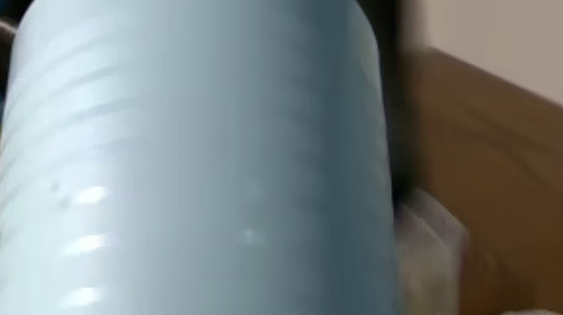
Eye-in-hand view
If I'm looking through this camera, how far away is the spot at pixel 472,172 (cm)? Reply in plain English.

Estimated at 76.2 centimeters.

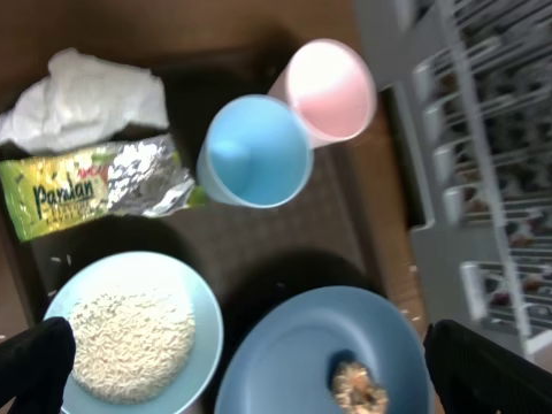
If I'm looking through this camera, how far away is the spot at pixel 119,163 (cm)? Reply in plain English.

Estimated at 27.8 centimeters.

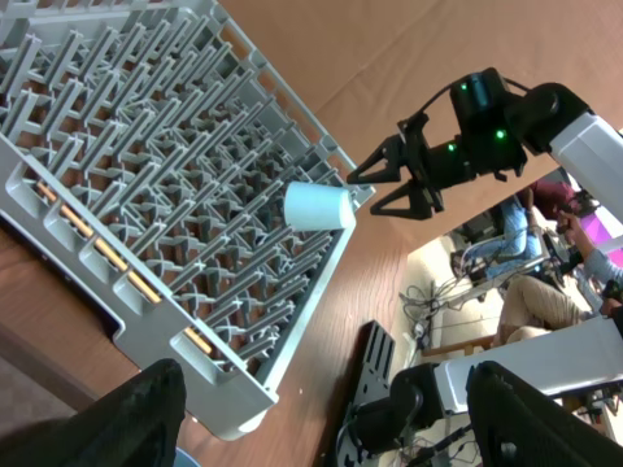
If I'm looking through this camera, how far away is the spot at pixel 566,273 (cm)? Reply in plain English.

Estimated at 205.5 centimeters.

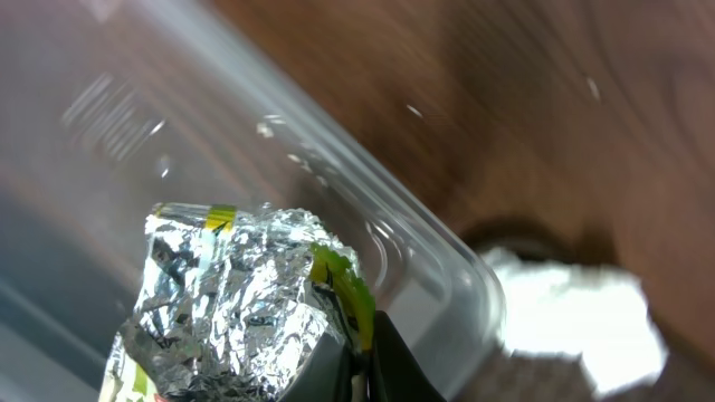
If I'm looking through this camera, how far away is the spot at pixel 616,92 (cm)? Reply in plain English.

Estimated at 23.8 centimeters.

